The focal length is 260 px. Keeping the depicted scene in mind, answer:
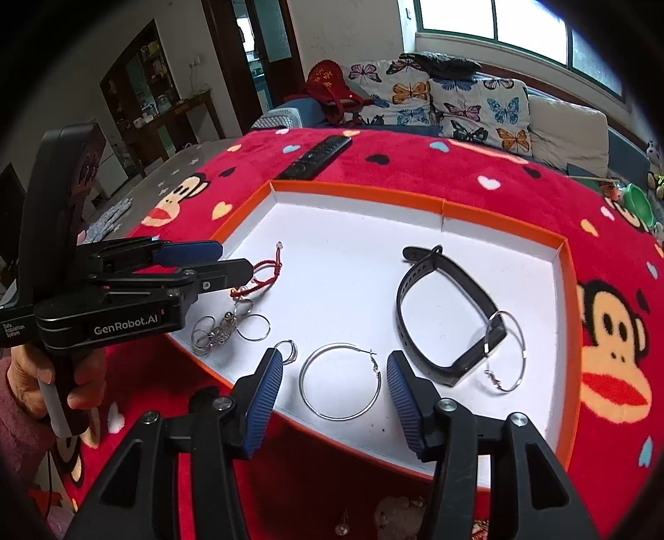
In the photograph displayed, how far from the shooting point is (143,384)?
0.531 feet

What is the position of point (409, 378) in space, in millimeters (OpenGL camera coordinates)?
(30, -36, -94)

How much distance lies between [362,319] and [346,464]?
0.094 metres

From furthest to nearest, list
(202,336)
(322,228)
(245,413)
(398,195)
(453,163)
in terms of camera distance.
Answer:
(453,163)
(322,228)
(398,195)
(202,336)
(245,413)

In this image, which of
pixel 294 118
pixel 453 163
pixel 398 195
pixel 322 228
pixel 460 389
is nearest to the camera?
pixel 460 389

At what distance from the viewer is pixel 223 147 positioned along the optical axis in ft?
1.558

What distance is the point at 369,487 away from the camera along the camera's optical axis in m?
0.106

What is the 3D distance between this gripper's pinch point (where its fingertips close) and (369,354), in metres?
0.034

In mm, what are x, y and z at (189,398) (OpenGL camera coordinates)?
(-105, -82, -153)

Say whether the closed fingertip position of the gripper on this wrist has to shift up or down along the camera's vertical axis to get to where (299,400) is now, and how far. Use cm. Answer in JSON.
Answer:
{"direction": "down", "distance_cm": 3.3}

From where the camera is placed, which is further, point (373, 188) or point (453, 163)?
point (453, 163)

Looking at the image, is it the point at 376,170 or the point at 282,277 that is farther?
the point at 376,170

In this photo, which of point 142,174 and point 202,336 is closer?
point 202,336

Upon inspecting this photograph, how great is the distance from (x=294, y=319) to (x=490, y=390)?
0.459 feet

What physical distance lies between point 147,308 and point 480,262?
0.720ft

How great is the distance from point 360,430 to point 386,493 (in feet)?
0.136

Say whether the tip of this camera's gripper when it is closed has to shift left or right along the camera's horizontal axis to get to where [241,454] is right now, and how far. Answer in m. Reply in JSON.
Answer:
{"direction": "left", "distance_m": 0.029}

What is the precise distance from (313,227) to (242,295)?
92 mm

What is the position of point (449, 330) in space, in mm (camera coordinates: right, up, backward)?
(76, -28, -153)

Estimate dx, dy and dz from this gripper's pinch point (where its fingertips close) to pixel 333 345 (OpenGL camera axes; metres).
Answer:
(-0.001, -0.001, -0.033)

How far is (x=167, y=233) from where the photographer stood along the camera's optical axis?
284 millimetres

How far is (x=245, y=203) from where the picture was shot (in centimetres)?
23.7

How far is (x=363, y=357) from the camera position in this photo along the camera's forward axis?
15.4 centimetres

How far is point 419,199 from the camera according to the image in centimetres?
19.9

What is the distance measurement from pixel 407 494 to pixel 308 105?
1530 mm

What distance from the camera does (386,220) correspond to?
0.737ft

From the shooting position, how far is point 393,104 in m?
1.183
